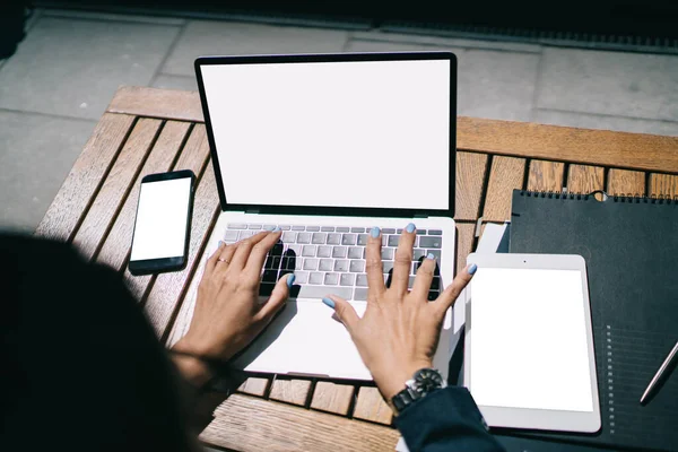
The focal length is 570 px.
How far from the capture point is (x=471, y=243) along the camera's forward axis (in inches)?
42.6

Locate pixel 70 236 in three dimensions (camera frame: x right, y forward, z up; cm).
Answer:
(-57, 120, -2)

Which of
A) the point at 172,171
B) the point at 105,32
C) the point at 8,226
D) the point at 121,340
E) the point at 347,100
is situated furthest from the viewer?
the point at 105,32

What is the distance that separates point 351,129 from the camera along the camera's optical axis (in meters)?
1.03

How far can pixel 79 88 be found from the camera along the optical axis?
2646mm

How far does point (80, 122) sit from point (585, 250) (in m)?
2.28

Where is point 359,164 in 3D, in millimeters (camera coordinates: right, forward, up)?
(39, 1062, 115)

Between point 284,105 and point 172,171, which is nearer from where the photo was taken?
point 284,105

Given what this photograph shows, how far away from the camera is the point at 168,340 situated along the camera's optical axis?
103cm

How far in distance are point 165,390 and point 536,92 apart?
2.15m

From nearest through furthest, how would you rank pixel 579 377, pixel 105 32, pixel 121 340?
pixel 121 340 < pixel 579 377 < pixel 105 32

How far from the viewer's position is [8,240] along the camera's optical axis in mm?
575

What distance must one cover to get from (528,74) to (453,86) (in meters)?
1.64

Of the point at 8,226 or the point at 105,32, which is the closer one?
the point at 8,226

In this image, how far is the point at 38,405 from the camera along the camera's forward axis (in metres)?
0.51

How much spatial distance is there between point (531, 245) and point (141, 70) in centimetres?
227

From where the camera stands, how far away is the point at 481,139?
4.12ft

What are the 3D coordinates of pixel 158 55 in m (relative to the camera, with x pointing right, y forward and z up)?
(-0.87, 2.75, 0.82)

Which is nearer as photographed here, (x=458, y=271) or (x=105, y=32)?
(x=458, y=271)

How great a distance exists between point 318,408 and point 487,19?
2202mm

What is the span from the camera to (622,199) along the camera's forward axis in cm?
101

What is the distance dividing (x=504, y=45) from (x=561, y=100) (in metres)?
0.41

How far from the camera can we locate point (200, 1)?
2945 mm
